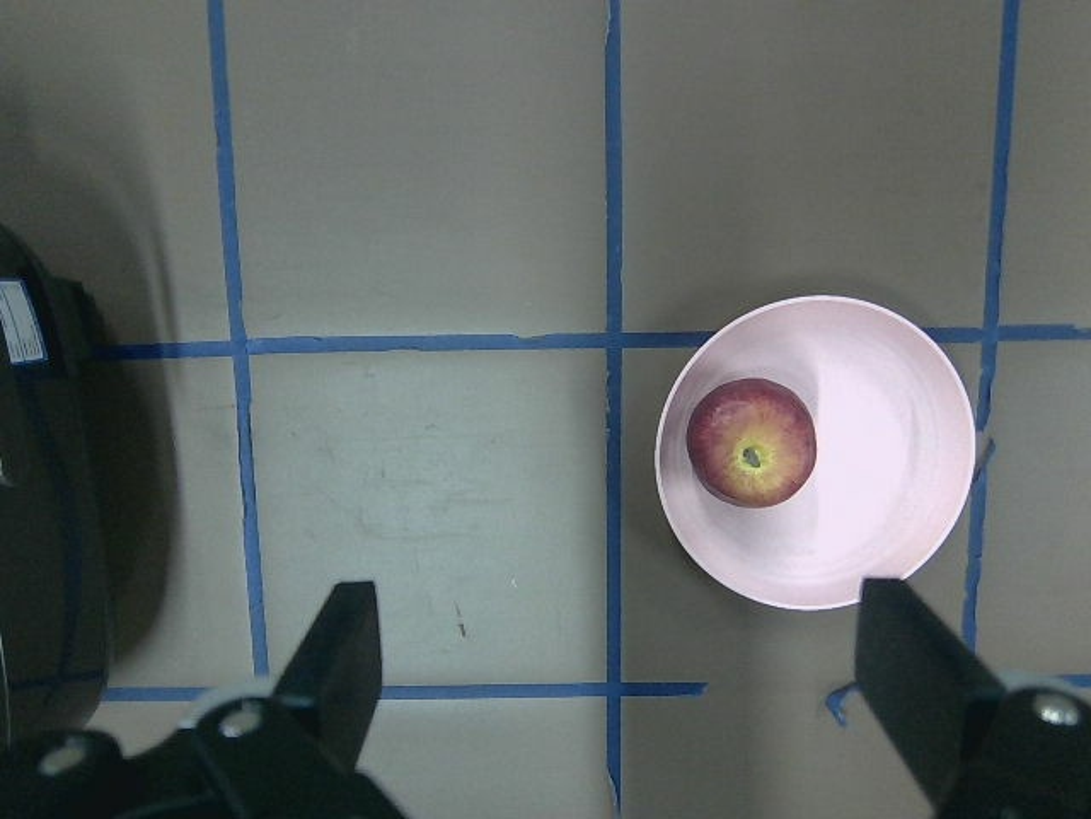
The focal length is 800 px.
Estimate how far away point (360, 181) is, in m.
0.488
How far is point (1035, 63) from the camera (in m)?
0.480
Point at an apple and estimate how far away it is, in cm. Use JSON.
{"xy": [752, 447], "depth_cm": 44.1}
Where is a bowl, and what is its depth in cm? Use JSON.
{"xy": [880, 502], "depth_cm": 51.5}
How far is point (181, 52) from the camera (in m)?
0.476
